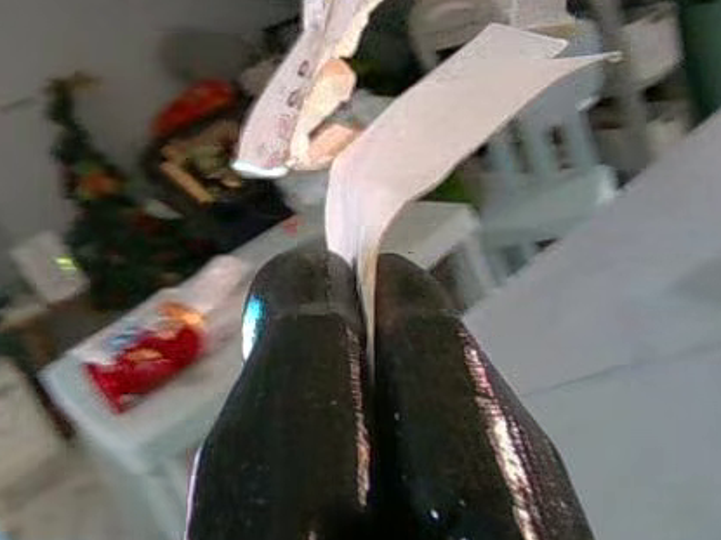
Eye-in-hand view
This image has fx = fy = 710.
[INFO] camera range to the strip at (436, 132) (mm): 104
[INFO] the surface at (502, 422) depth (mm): 66
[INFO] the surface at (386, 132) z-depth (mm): 107
